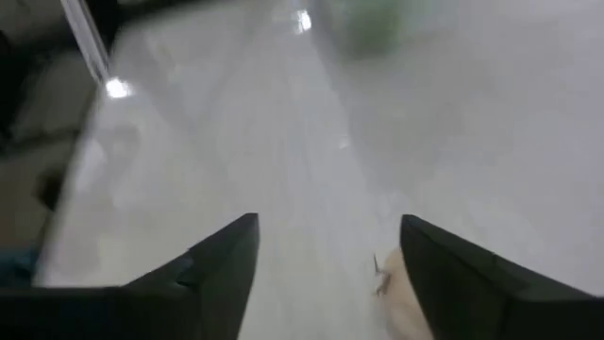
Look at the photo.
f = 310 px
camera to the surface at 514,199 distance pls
Depth: 18.2 centimetres.
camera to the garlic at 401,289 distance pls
Depth: 13.2 centimetres.
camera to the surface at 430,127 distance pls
Depth: 22.6 centimetres.
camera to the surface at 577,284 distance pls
Depth: 15.1 centimetres.
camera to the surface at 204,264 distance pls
Depth: 6.6 centimetres.
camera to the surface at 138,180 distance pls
Depth: 25.8 centimetres.
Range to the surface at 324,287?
About 17.6 centimetres from the camera.
